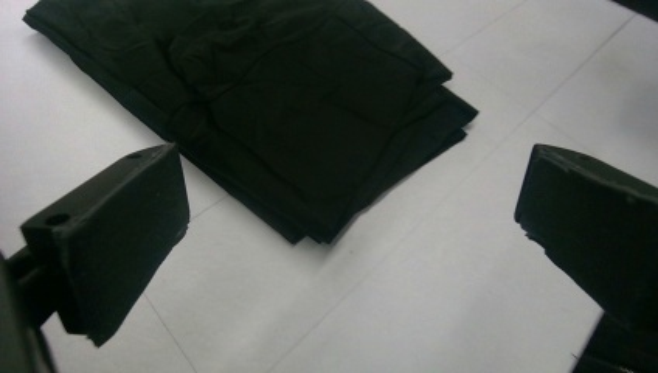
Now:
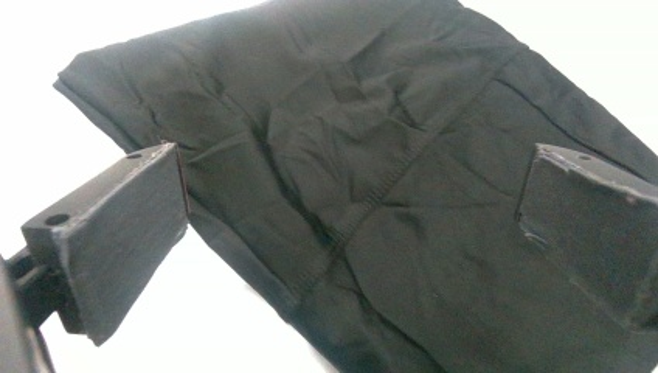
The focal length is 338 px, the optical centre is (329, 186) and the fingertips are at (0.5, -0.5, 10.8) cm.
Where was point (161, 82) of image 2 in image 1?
[97, 15]
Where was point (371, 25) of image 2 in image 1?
out of view
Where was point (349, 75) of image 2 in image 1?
[228, 13]
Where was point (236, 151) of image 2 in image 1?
[143, 50]
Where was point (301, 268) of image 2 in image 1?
[179, 109]
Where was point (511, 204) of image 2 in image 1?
[326, 84]
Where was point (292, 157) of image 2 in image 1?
[184, 58]
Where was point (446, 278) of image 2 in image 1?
[273, 119]
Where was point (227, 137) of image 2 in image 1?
[138, 42]
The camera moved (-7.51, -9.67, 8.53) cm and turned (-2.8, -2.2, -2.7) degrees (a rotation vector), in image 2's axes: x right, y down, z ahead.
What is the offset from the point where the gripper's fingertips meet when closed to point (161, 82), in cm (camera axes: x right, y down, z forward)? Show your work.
Same point in image 1: (97, 15)
Lens distortion: small
With the camera's turn undone = (97, 15) rotated by (2.8, 2.2, 2.7) degrees = (118, -12)
Parallax in y = -12 − 82 = -94 px
Pixels from centre = -12 − 186 = -198 px
Depth = (focal length × move down − pixels from centre × move ahead) / parallax = (338 × (-9.67) − (-198) × 8.53) / (-94) = (-3268.46 − (-1688.94)) / (-94) = -1579.52 / (-94) = 16.8 cm
Right of the camera = (x − centre x) × depth / focal length = (161 − 329) × 16.8 / 338 = -8.4 cm
Down from the camera = (y − centre y) × depth / focal length = (82 − 186) × 16.8 / 338 = -5.2 cm
Offset = (right, down, depth) − fingertips = (-8.4, -5.2, 16.8) − (0.5, -0.5, 10.8) = (-8.9, -4.7, 6.0) cm
Would closing now pinch that exact spot? no
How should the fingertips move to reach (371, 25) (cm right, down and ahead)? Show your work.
Same point in image 1: out of view, so can't triangulate
Estimated depth ≈ 20.8 cm
Right of the camera = (x − centre x) × depth / focal length = (371 − 329) × 20.8 / 338 = 2.6 cm
Down from the camera = (y − centre y) × depth / focal length = (25 − 186) × 20.8 / 338 = -9.9 cm
Offset = (right, down, depth) − fingertips = (2.6, -9.9, 20.8) − (0.5, -0.5, 10.8) = (2.1, -9.4, 10.0) cm
Would closing now pinch that exact spot? no
